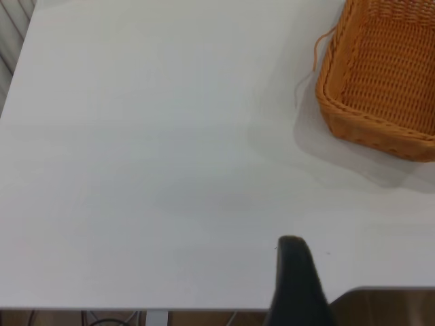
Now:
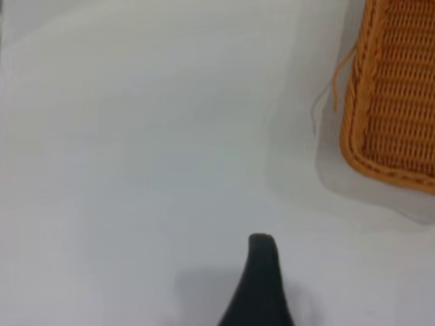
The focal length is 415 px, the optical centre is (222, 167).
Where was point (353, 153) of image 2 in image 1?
[326, 95]
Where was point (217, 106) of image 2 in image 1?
[212, 74]
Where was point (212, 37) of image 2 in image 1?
[216, 23]
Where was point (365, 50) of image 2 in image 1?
[343, 30]
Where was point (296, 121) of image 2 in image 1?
[279, 93]
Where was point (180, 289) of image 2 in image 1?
[154, 213]
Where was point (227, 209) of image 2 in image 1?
[208, 154]
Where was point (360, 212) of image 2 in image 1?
[327, 170]
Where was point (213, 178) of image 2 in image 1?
[199, 128]
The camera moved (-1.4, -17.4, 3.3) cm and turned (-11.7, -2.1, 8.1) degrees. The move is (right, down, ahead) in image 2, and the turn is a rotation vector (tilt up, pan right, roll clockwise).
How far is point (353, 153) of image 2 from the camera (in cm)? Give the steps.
Match in image 1: (326, 95)
Lens distortion: small
With the camera's turn undone = (326, 95) rotated by (11.7, 2.1, -8.1) degrees = (331, -14)
Shift in y = -14 - 153 = -167 px
Pixels from centre = -14 - 167 = -181 px
Depth = (focal length * move down - pixels from centre * move ahead) / shift = (415 * (-17.4) - (-181) * 3.3) / (-167) = (-7221 - (-597.3)) / (-167) = -6623.7 / (-167) = 39.7 cm
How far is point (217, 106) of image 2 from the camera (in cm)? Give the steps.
Match in image 1: (212, 74)
Lens distortion: small
With the camera's turn undone = (212, 74) rotated by (11.7, 2.1, -8.1) degrees = (207, -19)
Shift in y = -19 - 106 = -125 px
Pixels from centre = -19 - 167 = -186 px
Depth = (focal length * move down - pixels from centre * move ahead) / shift = (415 * (-17.4) - (-186) * 3.3) / (-125) = (-7221 - (-613.8)) / (-125) = -6607.2 / (-125) = 52.9 cm
